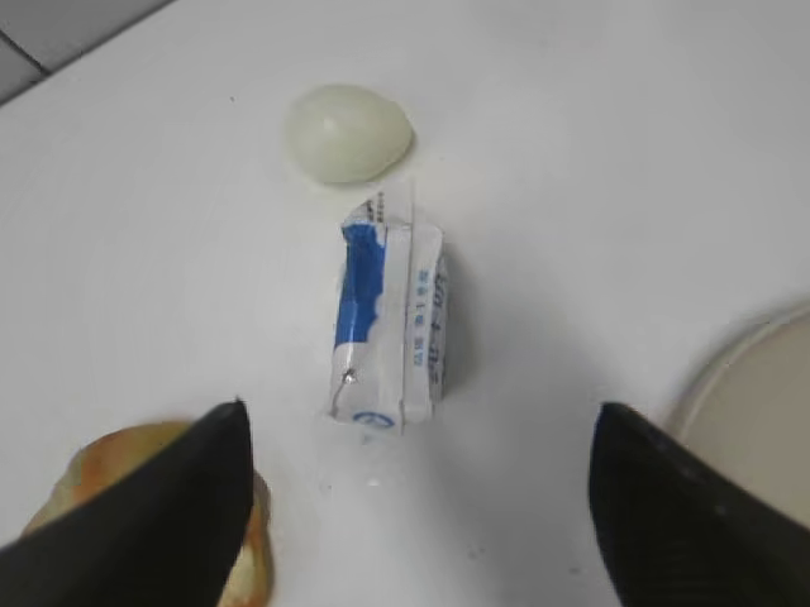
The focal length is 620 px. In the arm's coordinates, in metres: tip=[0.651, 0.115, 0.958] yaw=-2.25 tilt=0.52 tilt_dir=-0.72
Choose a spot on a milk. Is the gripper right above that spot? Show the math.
Milk: pixel (386, 323)
Going straight down, the gripper lands at: (407, 420)
Offset right in the image ≈ -0.007 m
Offset up in the image ≈ 0.031 m
Image right, in the arm's axes = (cos(yaw), sin(yaw)) = (cos(-2.25), sin(-2.25)) = (-0.628, -0.778)
Image up, in the arm's axes = (-sin(yaw), cos(yaw)) = (0.778, -0.628)
Move = offset right × image right + offset up × image up = -0.007 × (-0.628, -0.778) + 0.031 × (0.778, -0.628) = (0.029, -0.014) m
Goal = tip + move = (0.651, 0.115) + (0.029, -0.014) = (0.680, 0.101) m
Distance to move = √(0.029² + (-0.014)²) = 0.032 m
Lined up (within 0.02 m)? 0.032 ≥ 0.02, so no
